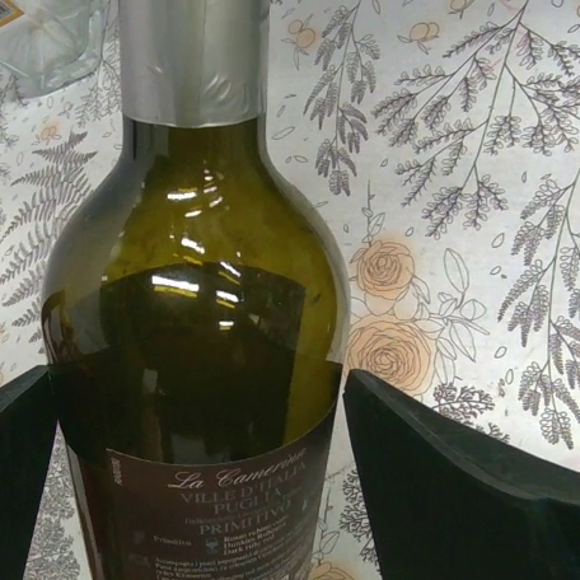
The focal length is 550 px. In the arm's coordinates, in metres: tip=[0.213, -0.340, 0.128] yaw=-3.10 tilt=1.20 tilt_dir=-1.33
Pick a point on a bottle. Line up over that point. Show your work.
Bottle: pixel (196, 286)
Where the gripper would land: (204, 379)
Error right in the picture ~ 0.021 m
Error up in the picture ~ 0.010 m
Picture right, in the arm's axes = (cos(yaw), sin(yaw)) = (cos(-3.10), sin(-3.10)) = (-0.999, -0.042)
Picture up, in the arm's axes = (-sin(yaw), cos(yaw)) = (0.042, -0.999)
Move = error right * picture right + error up * picture up = 0.021 * (-0.999, -0.042) + 0.010 * (0.042, -0.999) = (-0.021, -0.011) m
Target = tip + move = (0.213, -0.340) + (-0.021, -0.011) = (0.192, -0.351) m
Length of the move = sqrt((-0.021)**2 + (-0.011)**2) = 0.024 m
Already lined up (within 0.02 m)? 0.024 >= 0.02, so no
